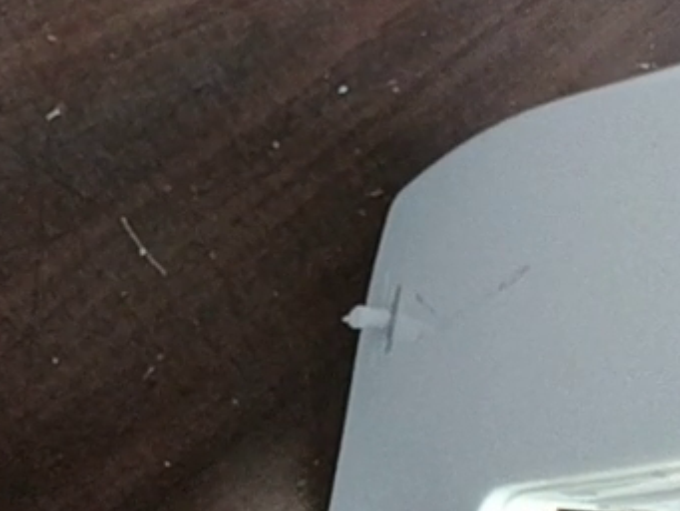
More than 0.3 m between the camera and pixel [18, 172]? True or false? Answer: false
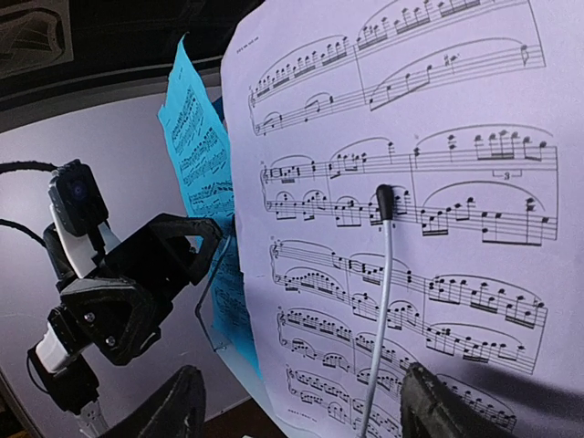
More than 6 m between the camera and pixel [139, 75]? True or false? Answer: false
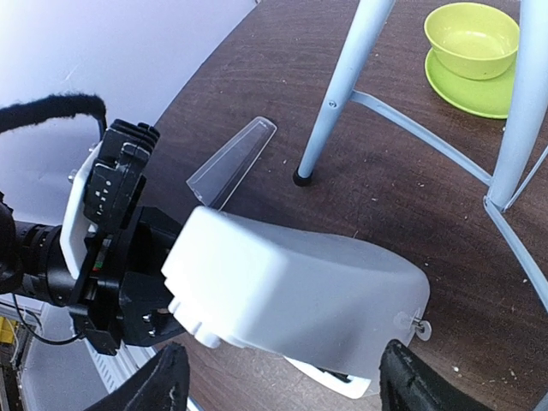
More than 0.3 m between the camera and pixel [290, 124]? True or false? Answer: true
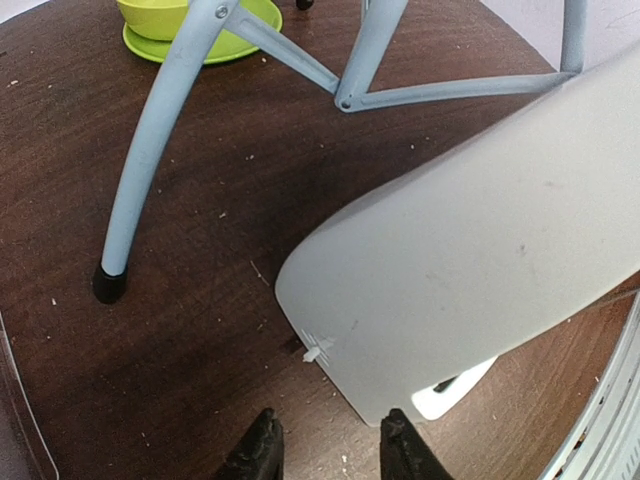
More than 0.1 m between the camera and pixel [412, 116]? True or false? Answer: true
